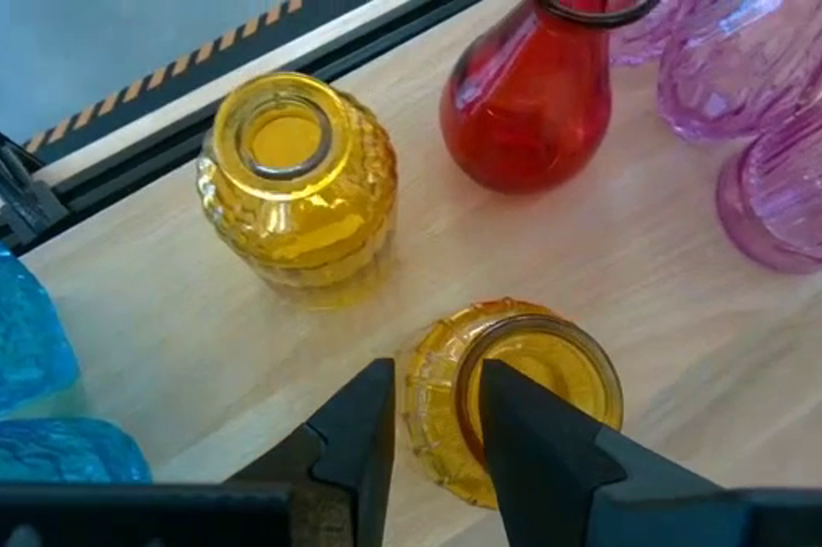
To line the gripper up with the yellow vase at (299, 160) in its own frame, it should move 1.4 inches to the left and 1.6 inches up.
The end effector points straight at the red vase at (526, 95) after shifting 1.4 inches to the right and 2.3 inches up.
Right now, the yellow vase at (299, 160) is 2.7 inches from the gripper tips.
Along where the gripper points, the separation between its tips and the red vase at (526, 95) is 3.8 inches.
